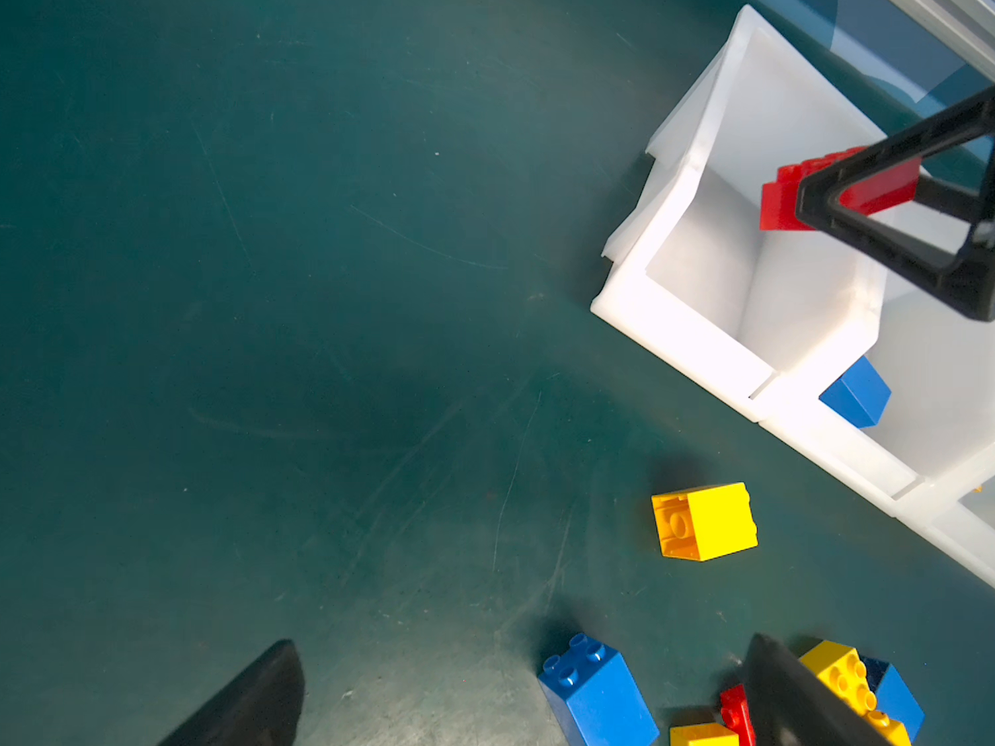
Query: To land on the yellow lego at pixel (703, 518), should the blue lego at pixel (589, 684) move up or down on screen?
1) down
2) up
Result: 2)
Query: with the yellow lego at pixel (703, 518) as reference, is the yellow brick at pixel (835, 664) up or down in the image
1) up
2) down
Result: 2)
Query: Toward the yellow brick at pixel (835, 664): must the blue lego at pixel (589, 684) shift left or right in the frame?
1) right
2) left
Result: 1)
Query: Is the end effector's horizontal position to the left of the yellow lego at pixel (703, 518)?
1) No
2) Yes
Result: 2)
Query: With a forward move of 200 mm, do the fingertips end up beyond where they'd be level with the yellow brick at pixel (835, 664)?
1) Yes
2) No
Result: 1)
